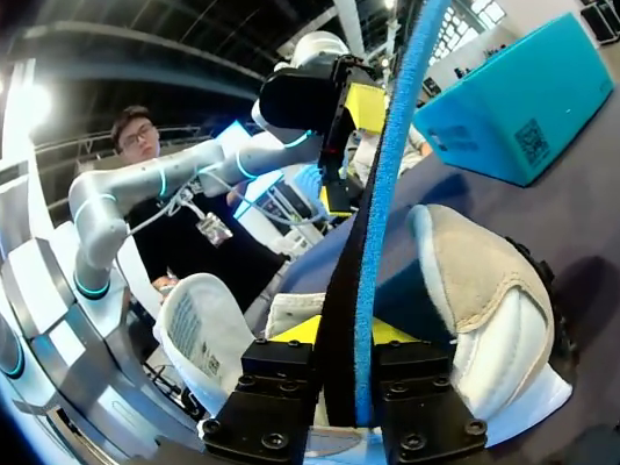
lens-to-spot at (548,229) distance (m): 0.13
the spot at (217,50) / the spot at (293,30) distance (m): 2.16
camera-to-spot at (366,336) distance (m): 0.07
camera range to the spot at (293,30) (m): 4.93
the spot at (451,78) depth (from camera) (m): 5.46
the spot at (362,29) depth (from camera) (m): 5.57
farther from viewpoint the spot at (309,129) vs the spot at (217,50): spot at (217,50)
